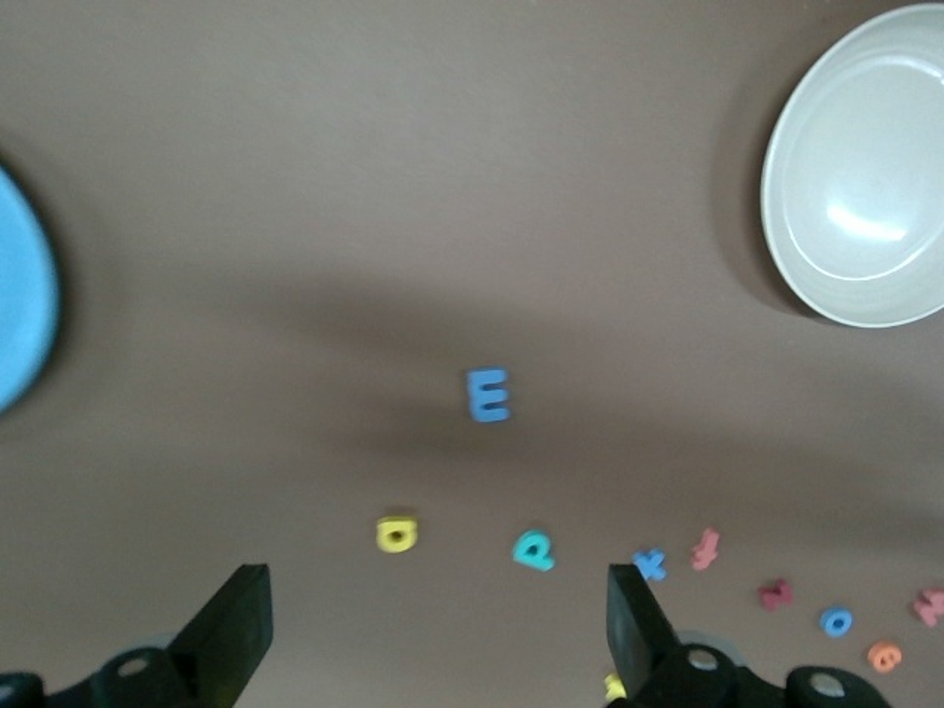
Suppose the blue plate at column 22, row 295 gets flicked horizontally so it crosses the whole picture before leaving. Does it go right or left?
right

Relative to the blue plate at column 22, row 295, is steering to the left a move toward or away from it?
toward

If one sentence says the beige-white plate at column 870, row 185 is not left of centre and another says the beige-white plate at column 870, row 185 is not right of centre, which sentence is correct, the first or the second?
the first

